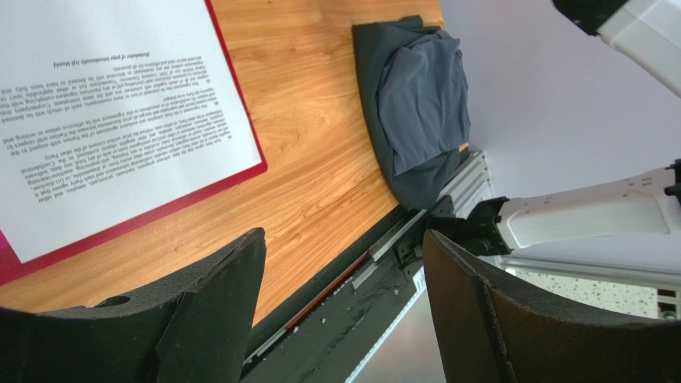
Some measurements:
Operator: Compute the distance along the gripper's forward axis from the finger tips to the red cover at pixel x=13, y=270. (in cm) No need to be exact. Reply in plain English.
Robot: Measured along the approach axis, the fingertips are short of the red cover at pixel x=13, y=270 by 3 centimetres.
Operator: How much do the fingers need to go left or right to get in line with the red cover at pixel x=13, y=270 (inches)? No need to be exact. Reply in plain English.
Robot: Seen from the wrist camera, the red cover at pixel x=13, y=270 is offset from the fingertips by 9 inches left.
